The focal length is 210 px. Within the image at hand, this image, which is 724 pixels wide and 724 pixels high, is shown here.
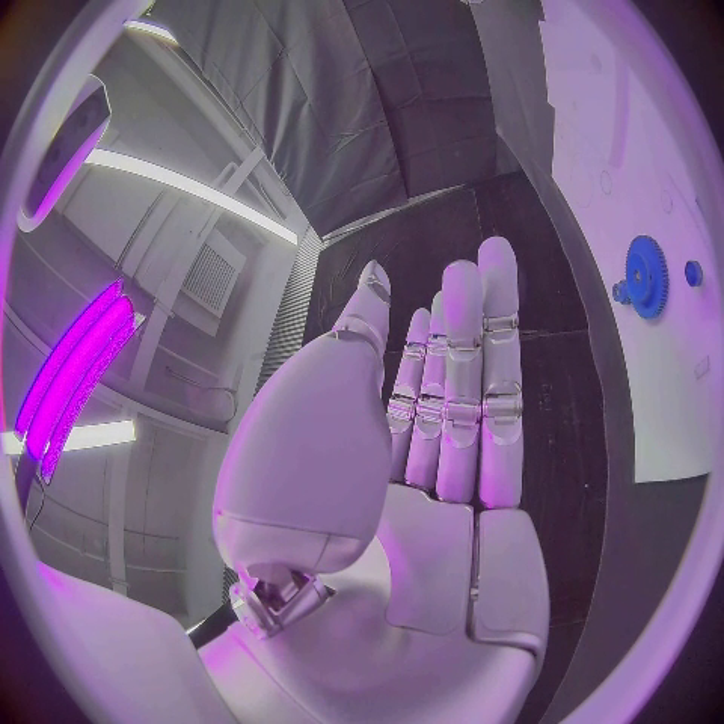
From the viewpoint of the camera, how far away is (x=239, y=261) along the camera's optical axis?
6.439 feet

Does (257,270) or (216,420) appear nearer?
(216,420)

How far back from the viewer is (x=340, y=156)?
885 millimetres

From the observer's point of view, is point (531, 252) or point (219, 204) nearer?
point (531, 252)

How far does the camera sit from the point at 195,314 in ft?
5.153

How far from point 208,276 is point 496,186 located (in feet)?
7.896

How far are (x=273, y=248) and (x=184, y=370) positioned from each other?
59.25 inches

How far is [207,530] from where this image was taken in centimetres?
127.1

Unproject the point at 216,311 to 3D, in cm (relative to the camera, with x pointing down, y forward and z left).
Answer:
(-41.6, 175.7, 151.6)

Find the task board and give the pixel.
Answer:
[664, 347]

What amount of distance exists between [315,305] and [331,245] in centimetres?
40.7

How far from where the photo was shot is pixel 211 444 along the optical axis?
1503 millimetres

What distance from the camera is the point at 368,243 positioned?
1.152 metres

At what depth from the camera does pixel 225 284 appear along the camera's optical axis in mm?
1834

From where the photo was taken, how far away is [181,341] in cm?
145.1

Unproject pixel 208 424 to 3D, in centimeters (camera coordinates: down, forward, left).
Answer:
(45.2, 152.5, 142.0)

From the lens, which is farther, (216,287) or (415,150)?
(216,287)

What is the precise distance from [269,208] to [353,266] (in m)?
1.871
